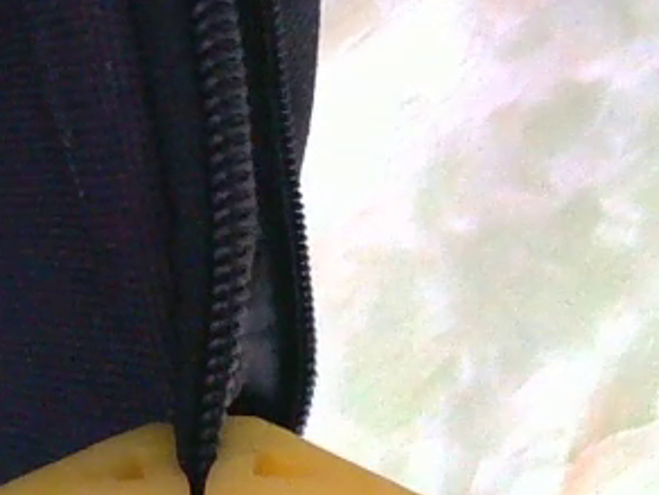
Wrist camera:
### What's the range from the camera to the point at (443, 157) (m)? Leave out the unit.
0.221

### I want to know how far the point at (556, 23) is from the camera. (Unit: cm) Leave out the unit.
22.0

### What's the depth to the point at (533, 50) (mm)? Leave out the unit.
220

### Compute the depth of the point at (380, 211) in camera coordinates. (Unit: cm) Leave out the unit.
21.9

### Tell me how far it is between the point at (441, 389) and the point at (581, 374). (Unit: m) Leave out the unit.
0.047

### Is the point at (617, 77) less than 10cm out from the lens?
Nope

